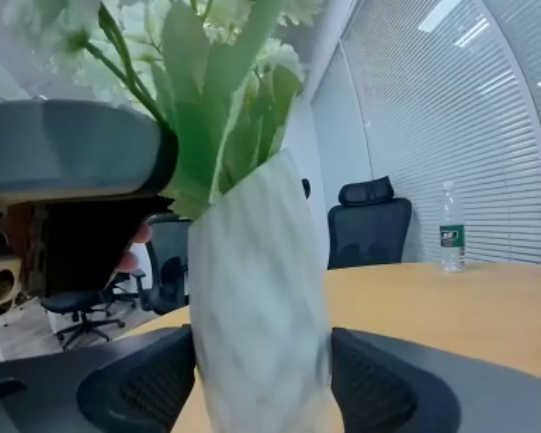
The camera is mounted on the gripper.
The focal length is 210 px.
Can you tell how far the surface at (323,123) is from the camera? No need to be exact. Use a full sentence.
From the viewpoint of this photo, the surface at (323,123) is 90in away.
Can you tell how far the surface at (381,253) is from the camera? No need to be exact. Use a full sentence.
From the viewpoint of this photo, the surface at (381,253) is 43in away.
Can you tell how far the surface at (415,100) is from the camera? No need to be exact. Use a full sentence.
From the viewpoint of this photo, the surface at (415,100) is 36in away.
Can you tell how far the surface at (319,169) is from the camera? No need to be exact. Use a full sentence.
From the viewpoint of this photo, the surface at (319,169) is 103in away.
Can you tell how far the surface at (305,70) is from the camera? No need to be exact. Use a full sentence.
From the viewpoint of this photo, the surface at (305,70) is 95in away.
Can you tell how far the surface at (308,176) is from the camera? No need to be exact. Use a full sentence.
From the viewpoint of this photo, the surface at (308,176) is 104in away.
